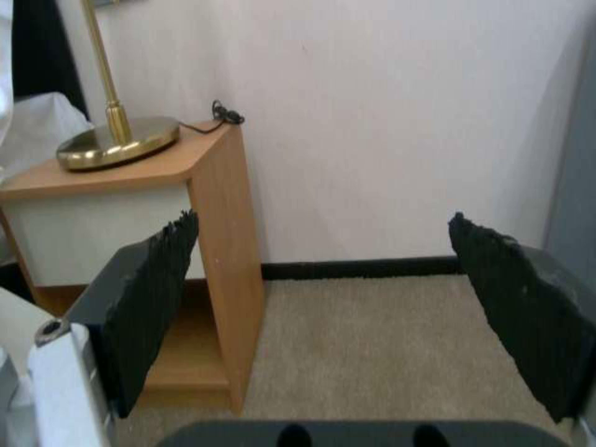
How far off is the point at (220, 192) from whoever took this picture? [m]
0.617
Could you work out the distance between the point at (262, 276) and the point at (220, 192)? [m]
0.433
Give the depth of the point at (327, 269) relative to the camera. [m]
0.975
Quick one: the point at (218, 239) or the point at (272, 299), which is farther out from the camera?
point at (272, 299)
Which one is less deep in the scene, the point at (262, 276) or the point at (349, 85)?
point at (349, 85)
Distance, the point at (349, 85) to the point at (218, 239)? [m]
0.454
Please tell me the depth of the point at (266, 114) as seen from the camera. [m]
0.838
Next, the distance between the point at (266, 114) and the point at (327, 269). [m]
0.408
